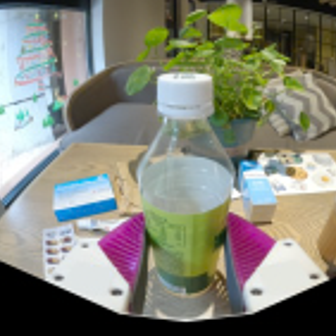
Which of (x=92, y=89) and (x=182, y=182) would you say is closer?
(x=182, y=182)

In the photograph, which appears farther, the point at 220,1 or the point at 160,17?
the point at 220,1

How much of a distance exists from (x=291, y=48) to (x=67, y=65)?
591.9 cm

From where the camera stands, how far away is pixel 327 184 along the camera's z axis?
32.2cm

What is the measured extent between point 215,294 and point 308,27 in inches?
266.14

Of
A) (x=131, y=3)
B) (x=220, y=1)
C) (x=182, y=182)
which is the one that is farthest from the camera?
(x=220, y=1)

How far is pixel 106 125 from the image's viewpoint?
1.11 m

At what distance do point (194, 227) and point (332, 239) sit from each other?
201mm

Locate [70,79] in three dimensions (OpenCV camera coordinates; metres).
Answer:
(-0.724, -0.599, 1.286)

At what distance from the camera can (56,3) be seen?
85.0 centimetres

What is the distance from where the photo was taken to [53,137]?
1216 mm

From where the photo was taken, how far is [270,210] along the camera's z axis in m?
0.26

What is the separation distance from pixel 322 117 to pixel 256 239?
119.8 centimetres

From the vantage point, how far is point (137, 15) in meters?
1.83

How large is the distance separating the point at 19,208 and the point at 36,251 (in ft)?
0.39

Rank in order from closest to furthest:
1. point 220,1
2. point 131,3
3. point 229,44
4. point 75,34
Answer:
point 229,44, point 75,34, point 131,3, point 220,1

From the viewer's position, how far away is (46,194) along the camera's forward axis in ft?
1.16

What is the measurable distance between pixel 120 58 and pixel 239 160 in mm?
1784

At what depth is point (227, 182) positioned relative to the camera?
108mm

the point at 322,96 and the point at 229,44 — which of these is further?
the point at 322,96

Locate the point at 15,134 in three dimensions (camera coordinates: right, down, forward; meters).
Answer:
(-0.838, -0.134, 0.891)

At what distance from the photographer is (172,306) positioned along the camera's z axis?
0.19 meters

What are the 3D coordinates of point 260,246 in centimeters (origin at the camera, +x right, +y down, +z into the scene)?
(4.9, 4.6, 10.1)
